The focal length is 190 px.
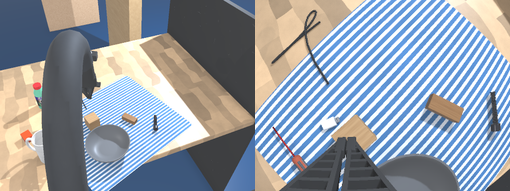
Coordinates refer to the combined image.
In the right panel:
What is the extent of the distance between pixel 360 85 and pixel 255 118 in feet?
0.644

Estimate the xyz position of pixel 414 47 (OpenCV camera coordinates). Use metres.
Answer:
(0.055, -0.080, 0.306)

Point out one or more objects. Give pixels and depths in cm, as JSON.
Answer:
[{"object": "block", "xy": [356, 131], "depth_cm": 24.2}, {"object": "screwdriver", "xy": [295, 159], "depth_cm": 25.7}, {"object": "plug", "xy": [330, 122], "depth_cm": 27.6}, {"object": "bolt", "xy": [495, 124], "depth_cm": 28.7}]

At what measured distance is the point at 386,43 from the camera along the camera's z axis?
304mm

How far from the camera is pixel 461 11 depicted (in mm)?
323

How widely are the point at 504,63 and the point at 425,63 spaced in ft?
0.564

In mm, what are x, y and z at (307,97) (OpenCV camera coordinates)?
(-121, 4, 285)

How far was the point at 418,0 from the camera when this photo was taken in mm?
318

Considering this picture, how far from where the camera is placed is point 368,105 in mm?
290

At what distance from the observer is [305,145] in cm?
27.6

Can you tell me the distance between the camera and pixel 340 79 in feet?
0.958

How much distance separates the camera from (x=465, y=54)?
31.2cm

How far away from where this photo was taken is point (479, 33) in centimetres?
31.9
